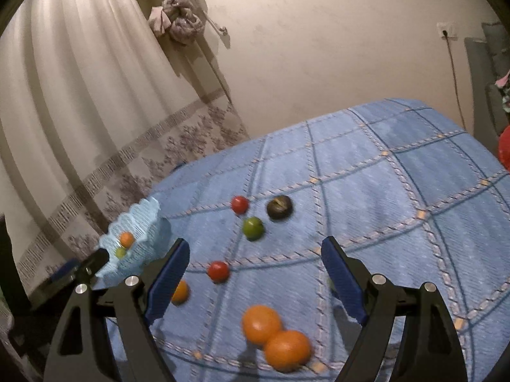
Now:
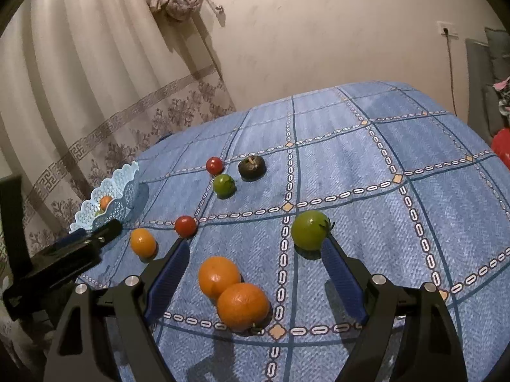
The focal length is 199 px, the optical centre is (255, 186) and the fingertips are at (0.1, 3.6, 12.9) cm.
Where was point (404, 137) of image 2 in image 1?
[424, 166]
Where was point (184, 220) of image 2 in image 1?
[218, 266]
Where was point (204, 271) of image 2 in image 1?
[248, 320]
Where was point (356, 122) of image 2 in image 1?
[377, 152]
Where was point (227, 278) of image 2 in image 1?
[271, 326]
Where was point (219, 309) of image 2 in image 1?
[268, 356]
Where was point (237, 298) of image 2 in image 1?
[286, 346]
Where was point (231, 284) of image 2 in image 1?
[276, 332]
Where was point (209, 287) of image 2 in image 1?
[255, 336]
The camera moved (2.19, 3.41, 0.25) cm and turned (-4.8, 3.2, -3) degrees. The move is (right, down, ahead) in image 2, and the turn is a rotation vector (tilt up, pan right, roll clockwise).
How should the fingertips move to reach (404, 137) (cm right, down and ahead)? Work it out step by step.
In image 1: (424, 166)
Lens distortion: too large to triangulate
Depth ~ 20.4 cm
Right of the camera ~ 19.9 cm
Down from the camera ~ -6.6 cm
Offset = (right, down, depth) - fingertips = (19.9, -6.6, 20.4) - (0.1, 3.6, 12.9) = (19.8, -10.2, 7.5) cm
Is that point where the fingertips would close? no
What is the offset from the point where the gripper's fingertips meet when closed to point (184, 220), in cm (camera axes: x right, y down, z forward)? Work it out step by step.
In image 1: (218, 266)
Lens distortion: too large to triangulate
Depth ~ 22.4 cm
Right of the camera ~ -8.4 cm
Down from the camera ~ 4.0 cm
Offset = (right, down, depth) - fingertips = (-8.4, 4.0, 22.4) - (0.1, 3.6, 12.9) = (-8.5, 0.4, 9.5) cm
Is that point where the fingertips would close? no
